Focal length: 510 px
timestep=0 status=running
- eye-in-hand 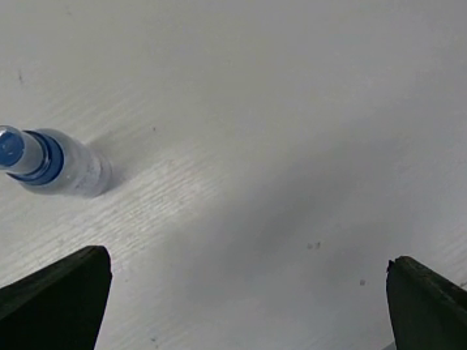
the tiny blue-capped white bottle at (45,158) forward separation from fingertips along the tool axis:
7 cm
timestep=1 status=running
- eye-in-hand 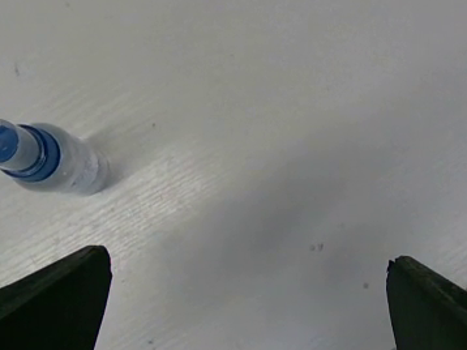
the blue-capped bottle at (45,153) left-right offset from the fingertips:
8 cm left
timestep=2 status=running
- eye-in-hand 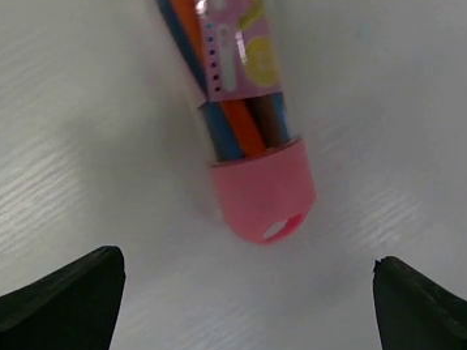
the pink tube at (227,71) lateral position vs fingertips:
1 cm left
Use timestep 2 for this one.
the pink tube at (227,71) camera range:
19 cm
